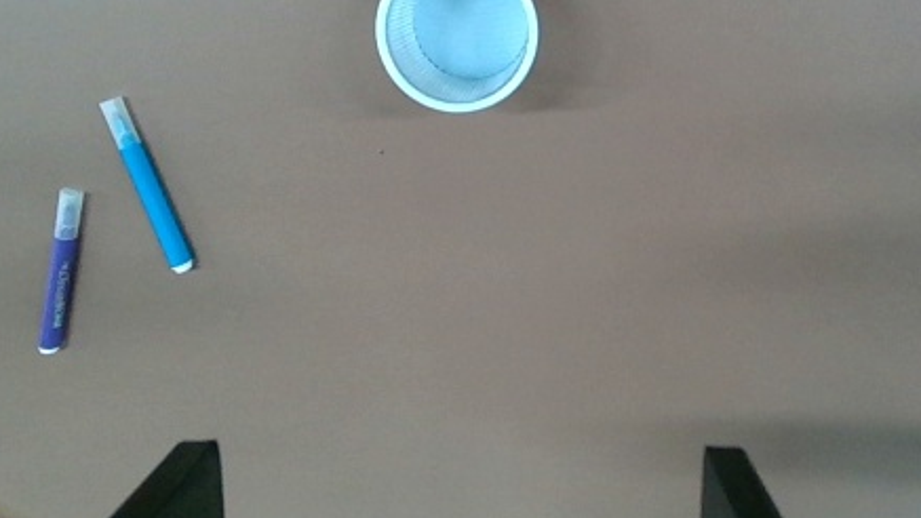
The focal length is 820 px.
Lateral offset direction of the blue cup at pixel (460, 34) relative to the TCP: left or right?
(A) right
(B) left
(B) left
Give the along-axis distance from the fingertip plane to the blue cup at pixel (460, 34).
(A) 23 inches
(B) 35 inches
(C) 10 inches
(D) 16 inches
(D) 16 inches
Does pointing the jaws straight at the blue cup at pixel (460, 34) require an upward or a downward shift in the gripper camera image?
(A) up
(B) down
(A) up
